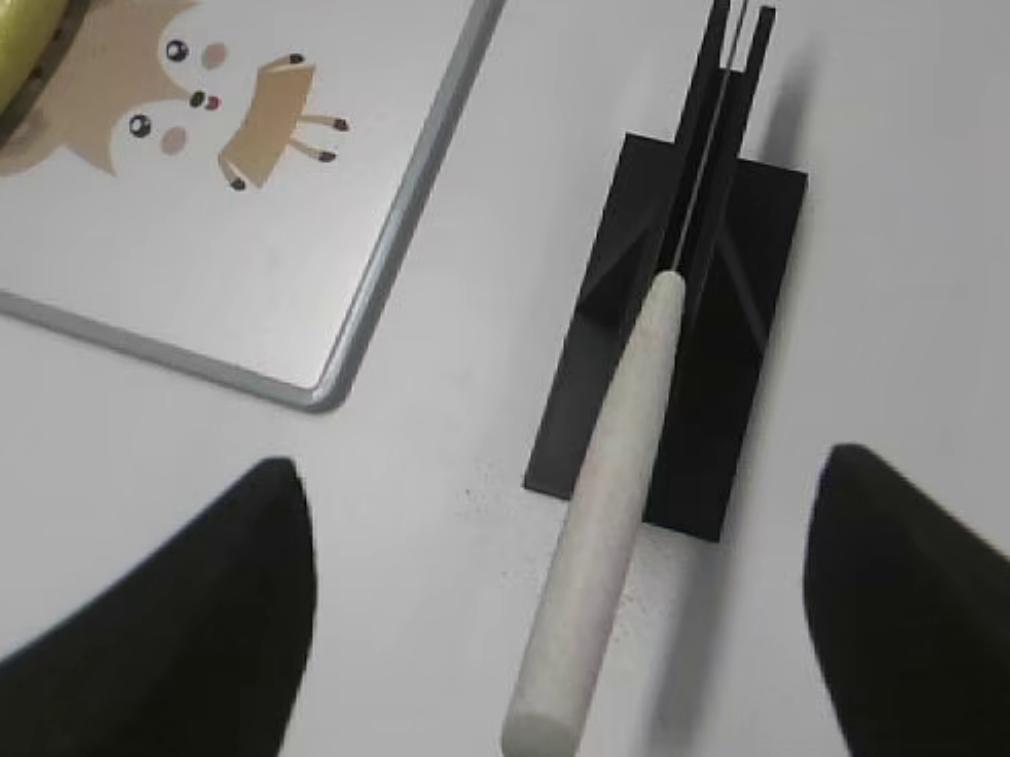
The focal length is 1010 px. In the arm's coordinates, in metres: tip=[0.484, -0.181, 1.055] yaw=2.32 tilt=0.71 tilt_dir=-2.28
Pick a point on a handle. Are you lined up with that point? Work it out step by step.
Handle: pixel (585, 579)
Where the gripper would land, going straight down: (605, 572)
Offset right in the picture ≈ -0.005 m
Offset up in the picture ≈ -0.002 m
Picture right, in the arm's axes = (cos(yaw), sin(yaw)) = (cos(2.32), sin(2.32)) = (-0.681, 0.732)
Picture up, in the arm's axes = (-sin(yaw), cos(yaw)) = (-0.732, -0.681)
Move = offset right × picture right + offset up × picture up = -0.005 × (-0.681, 0.732) + (-0.002) × (-0.732, -0.681) = (0.005, -0.002) m
Target = tip + move = (0.484, -0.181) + (0.005, -0.002) = (0.489, -0.183) m
Length of the move = √(0.005² + (-0.002)²) = 0.005 m
Lined up (within 0.02 m)? 0.005 < 0.02, so yes
